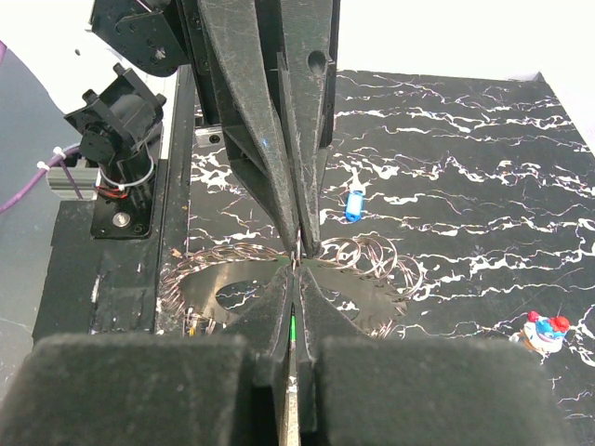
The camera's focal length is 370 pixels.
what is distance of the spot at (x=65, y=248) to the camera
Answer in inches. Looks like 17 in.
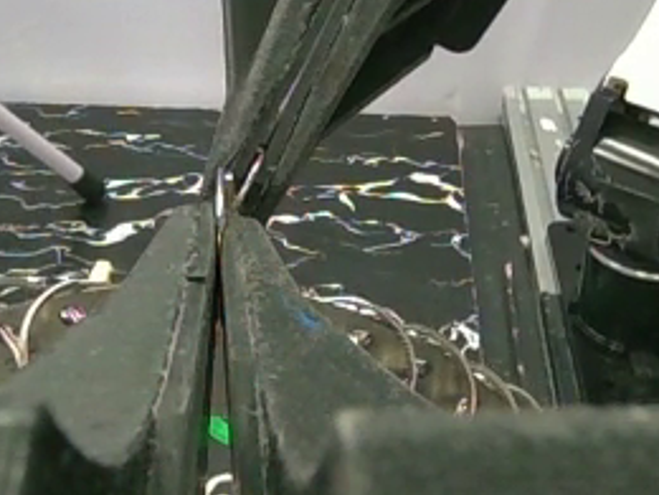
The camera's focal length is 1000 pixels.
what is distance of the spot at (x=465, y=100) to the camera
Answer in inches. Looks like 32 in.
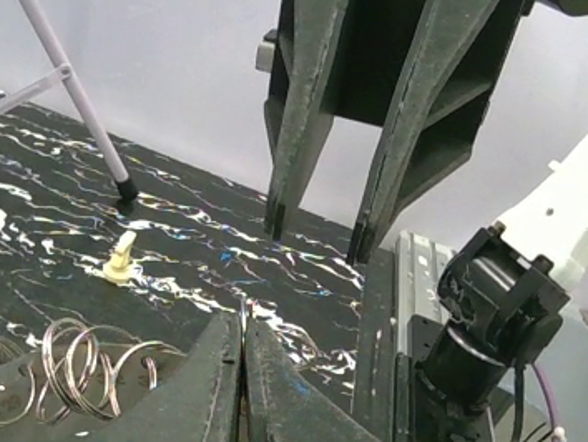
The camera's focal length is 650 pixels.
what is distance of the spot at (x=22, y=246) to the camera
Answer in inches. Looks like 21 in.
